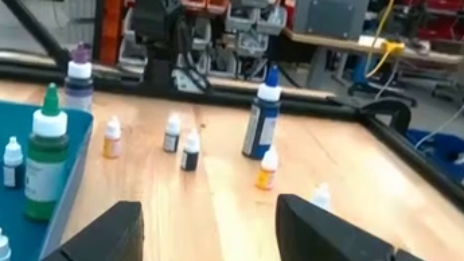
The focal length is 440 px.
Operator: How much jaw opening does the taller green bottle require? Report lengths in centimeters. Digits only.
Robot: 3.2
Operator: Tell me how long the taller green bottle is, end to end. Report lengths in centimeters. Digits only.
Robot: 11.5
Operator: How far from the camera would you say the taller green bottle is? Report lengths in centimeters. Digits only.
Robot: 34.8
